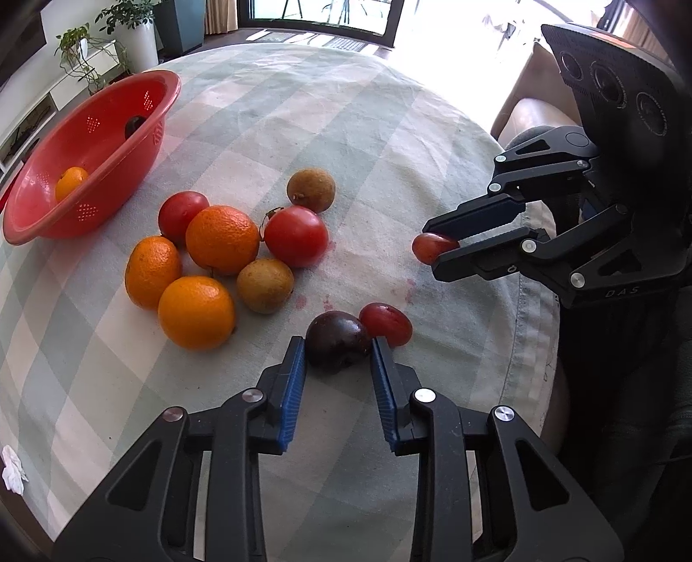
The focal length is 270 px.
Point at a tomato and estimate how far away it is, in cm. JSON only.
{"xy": [428, 244], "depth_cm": 12.9}
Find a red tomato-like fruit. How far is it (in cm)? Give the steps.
Pixel: (296, 237)
Edge pixels: (269, 218), (323, 253)
Span in pixels = sqrt((323 - 269)^2 + (253 - 218)^2) = 64 px
True span ≈ 3.2 cm
Depth = focal length * true span / span in pixels = 270 * 3.2 / 64 = 13.5 cm
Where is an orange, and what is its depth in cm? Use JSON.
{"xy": [195, 307], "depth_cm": 10.2}
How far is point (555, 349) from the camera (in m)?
0.134
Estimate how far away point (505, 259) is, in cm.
10.4
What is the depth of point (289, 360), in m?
0.097
